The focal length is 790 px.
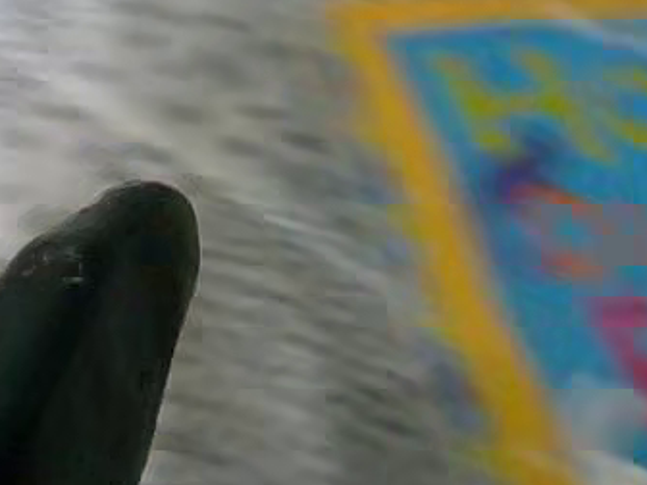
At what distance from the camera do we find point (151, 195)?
97 millimetres

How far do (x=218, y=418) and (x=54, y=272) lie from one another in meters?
0.080

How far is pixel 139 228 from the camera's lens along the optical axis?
88 millimetres

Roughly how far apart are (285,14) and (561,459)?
133mm

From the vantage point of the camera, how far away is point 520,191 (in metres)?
0.179

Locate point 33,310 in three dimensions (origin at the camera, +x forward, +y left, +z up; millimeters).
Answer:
(70, 24, -6)

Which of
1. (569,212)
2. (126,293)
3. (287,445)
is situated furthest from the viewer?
(569,212)

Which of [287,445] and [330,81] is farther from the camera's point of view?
[330,81]

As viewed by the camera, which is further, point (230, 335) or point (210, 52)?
point (210, 52)

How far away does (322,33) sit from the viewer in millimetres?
207

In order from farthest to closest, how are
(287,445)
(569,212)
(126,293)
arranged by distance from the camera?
(569,212)
(287,445)
(126,293)

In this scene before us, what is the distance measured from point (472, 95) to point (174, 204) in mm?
117

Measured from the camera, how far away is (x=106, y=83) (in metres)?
0.194

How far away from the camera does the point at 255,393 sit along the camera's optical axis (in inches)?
5.95

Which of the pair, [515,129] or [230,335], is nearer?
[230,335]

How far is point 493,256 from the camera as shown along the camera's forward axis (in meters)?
0.169

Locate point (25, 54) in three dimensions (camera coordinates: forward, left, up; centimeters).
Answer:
(19.8, 7.4, 4.7)

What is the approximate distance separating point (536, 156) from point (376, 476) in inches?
3.38

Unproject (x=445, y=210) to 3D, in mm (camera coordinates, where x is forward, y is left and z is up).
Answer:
(176, -28, 7)

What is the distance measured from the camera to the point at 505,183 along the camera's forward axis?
180mm

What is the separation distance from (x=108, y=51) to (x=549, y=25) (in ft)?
0.393

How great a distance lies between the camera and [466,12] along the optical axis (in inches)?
8.46
